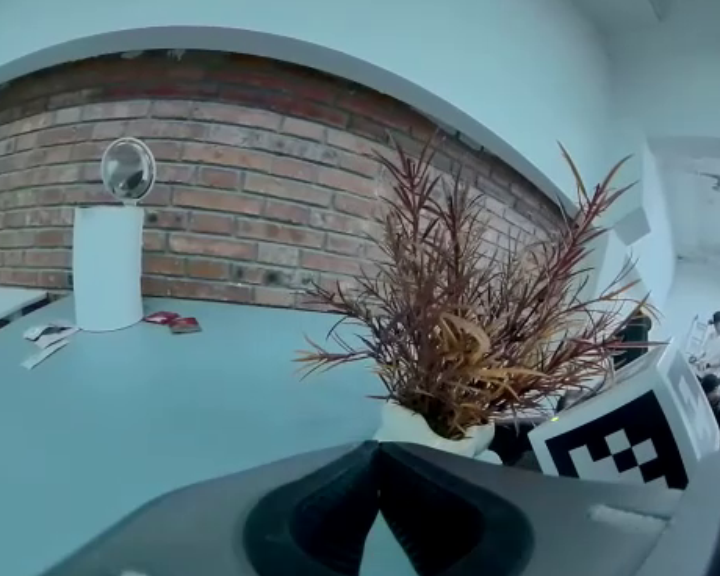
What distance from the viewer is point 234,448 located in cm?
17.8

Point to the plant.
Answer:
(473, 338)

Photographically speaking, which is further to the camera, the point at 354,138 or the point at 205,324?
the point at 354,138

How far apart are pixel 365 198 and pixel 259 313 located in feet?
1.409

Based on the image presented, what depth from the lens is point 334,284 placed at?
27.18 inches

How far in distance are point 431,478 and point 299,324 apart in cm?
51.1

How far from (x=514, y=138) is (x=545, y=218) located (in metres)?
0.500

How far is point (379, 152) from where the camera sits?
661 millimetres

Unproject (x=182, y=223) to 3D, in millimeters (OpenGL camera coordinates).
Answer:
(-448, 179, -531)

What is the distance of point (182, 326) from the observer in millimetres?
397

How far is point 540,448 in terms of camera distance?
79 mm

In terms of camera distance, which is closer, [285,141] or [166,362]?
[166,362]

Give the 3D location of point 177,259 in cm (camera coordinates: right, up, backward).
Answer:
(-47.0, 9.0, -54.0)

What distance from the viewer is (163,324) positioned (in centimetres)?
39.1

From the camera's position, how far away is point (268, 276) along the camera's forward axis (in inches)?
24.67

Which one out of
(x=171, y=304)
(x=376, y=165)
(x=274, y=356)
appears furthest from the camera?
(x=376, y=165)

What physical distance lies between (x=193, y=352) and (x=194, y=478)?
235mm

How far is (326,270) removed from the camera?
676 millimetres
